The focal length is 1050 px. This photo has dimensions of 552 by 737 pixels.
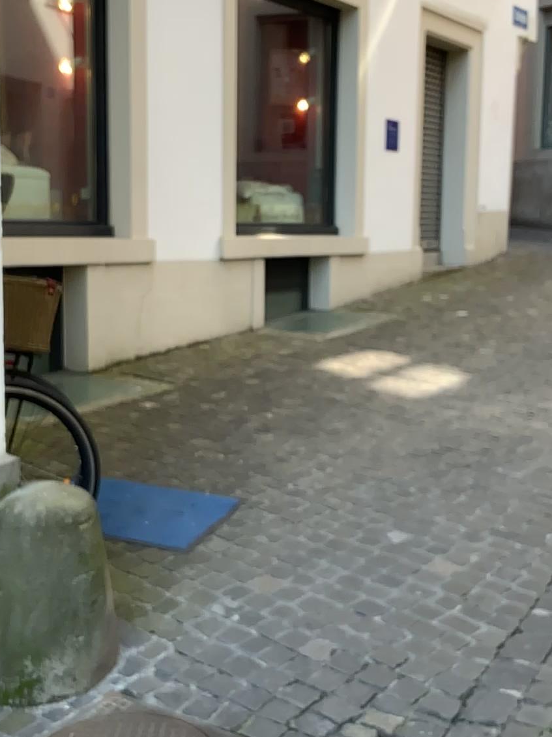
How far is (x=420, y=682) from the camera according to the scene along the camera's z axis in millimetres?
2914

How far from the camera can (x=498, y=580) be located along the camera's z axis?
11.6ft

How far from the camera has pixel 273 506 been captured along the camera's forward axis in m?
4.19

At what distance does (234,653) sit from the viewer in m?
3.08

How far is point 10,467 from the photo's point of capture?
2960mm

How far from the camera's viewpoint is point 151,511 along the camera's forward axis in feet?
13.3

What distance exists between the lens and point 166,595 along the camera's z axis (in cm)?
344
